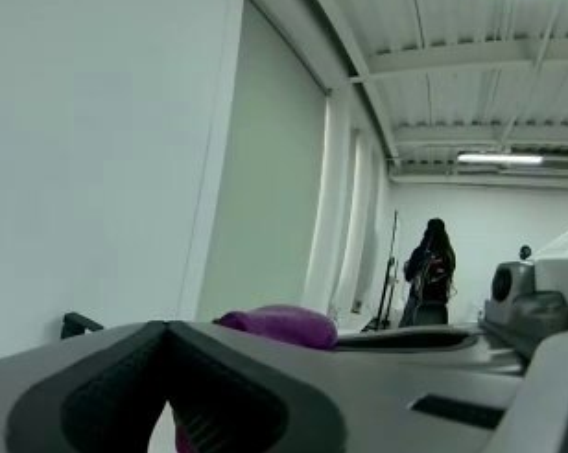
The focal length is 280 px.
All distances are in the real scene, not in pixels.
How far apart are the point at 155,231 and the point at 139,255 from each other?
3.58 inches

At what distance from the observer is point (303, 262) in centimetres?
234.6

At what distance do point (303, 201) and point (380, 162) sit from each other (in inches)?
87.75

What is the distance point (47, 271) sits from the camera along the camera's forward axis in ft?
1.57

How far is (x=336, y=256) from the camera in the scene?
98.23 inches

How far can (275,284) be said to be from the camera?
1.95m

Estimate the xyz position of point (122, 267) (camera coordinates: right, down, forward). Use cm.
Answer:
(-42.9, 12.8, 67.7)

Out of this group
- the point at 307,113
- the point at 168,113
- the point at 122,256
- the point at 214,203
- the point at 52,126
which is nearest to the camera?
the point at 52,126

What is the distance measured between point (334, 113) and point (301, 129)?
0.68m

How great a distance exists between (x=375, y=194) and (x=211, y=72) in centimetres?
320.1

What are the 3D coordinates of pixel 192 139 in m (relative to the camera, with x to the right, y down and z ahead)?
(-0.290, -0.293, 0.865)

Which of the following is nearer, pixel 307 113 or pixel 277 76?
pixel 277 76

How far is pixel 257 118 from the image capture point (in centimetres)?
155.7

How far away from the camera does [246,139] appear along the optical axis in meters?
1.47

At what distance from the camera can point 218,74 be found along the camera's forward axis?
953 mm

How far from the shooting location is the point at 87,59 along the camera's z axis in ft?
1.60

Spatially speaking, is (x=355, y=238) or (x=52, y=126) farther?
(x=355, y=238)

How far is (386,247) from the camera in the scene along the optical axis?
4102 mm

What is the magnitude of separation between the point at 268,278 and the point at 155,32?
1537 millimetres

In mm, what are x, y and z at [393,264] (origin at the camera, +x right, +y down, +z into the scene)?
(1236, 426, 3339)

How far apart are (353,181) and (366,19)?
1.64 meters

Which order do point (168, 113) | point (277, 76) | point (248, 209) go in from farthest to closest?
point (277, 76) → point (248, 209) → point (168, 113)

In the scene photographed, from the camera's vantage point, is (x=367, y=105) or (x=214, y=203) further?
(x=367, y=105)
